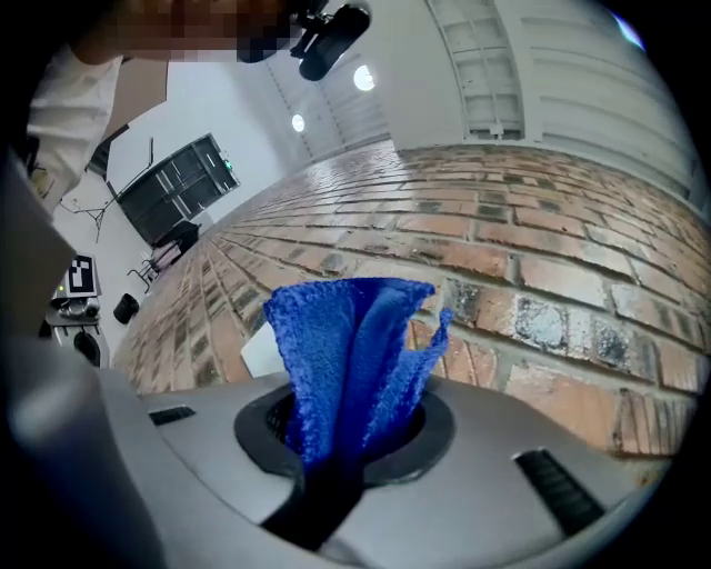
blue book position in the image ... no blue book in this image
